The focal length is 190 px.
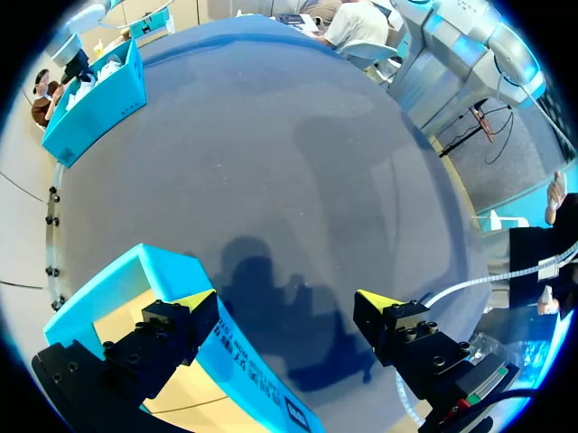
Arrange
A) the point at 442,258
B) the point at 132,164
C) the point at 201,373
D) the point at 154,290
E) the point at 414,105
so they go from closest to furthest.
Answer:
1. the point at 154,290
2. the point at 201,373
3. the point at 132,164
4. the point at 442,258
5. the point at 414,105

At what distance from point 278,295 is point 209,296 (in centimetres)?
17.7

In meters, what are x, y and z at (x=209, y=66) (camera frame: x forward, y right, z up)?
(0.369, -0.216, 0.431)

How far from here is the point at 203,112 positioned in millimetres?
321

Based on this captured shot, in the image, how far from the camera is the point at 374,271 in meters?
0.289

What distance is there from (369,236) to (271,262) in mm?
169

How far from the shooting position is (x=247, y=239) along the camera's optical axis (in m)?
0.272

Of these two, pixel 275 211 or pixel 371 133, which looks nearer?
pixel 275 211

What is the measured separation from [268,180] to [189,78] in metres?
0.385

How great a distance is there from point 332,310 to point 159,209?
0.318m

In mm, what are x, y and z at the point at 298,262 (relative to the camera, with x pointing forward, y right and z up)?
(275, 16, -60)

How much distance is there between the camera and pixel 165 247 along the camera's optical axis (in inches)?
9.77

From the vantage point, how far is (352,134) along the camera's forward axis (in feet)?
1.173

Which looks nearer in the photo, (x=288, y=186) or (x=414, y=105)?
(x=288, y=186)

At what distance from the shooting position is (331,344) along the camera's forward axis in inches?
9.77

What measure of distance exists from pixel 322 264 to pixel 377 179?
199 mm

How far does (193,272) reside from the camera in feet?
0.669

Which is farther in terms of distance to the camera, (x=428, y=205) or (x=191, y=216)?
(x=428, y=205)

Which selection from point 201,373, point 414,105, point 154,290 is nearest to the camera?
point 154,290

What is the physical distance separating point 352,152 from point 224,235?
0.917 feet

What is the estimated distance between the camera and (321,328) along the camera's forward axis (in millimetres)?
253

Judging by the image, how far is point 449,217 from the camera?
0.354 meters

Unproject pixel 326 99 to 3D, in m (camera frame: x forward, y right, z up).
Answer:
(0.378, 0.092, 0.285)
